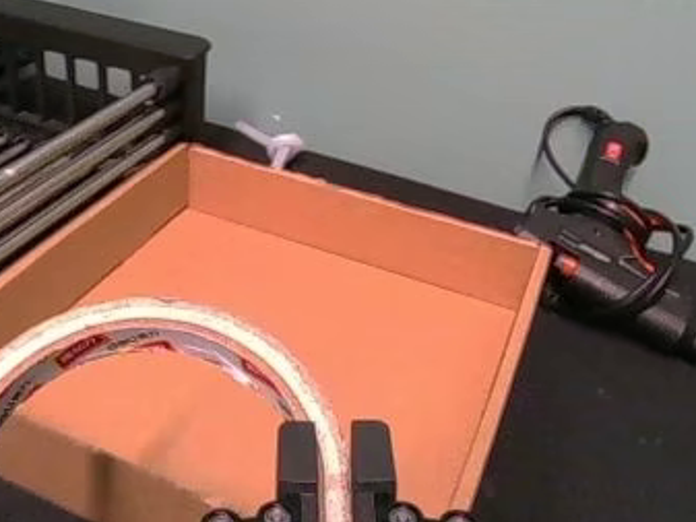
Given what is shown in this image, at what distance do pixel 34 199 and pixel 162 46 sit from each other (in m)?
0.13

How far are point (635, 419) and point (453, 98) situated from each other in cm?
21.7

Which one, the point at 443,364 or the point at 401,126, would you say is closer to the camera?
the point at 443,364

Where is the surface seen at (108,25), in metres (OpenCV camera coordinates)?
(-0.136, -0.133, 0.444)

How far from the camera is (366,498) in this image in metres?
0.16

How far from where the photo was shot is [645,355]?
15.26 inches

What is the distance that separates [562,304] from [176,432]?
0.20m

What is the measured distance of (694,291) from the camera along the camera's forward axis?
1.429 feet

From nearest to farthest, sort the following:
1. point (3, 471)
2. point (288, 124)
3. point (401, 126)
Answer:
point (3, 471), point (401, 126), point (288, 124)

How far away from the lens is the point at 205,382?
1.117 ft

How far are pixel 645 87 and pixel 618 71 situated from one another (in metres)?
0.02

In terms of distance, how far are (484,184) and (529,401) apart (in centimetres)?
18.4

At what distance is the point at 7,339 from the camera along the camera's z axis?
13.03 inches

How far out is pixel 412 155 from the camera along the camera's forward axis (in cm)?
51.3

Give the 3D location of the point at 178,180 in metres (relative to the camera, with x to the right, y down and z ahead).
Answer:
(-0.091, -0.044, 0.432)

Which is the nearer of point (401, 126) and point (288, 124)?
point (401, 126)

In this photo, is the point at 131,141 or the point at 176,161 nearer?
the point at 131,141

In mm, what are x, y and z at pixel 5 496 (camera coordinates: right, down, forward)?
(-121, 82, 285)

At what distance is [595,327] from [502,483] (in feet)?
0.39

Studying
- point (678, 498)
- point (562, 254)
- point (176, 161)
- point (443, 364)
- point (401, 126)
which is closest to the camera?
point (678, 498)

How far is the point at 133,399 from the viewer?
0.33 meters

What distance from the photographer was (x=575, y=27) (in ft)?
1.43

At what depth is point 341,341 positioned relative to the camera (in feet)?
1.22
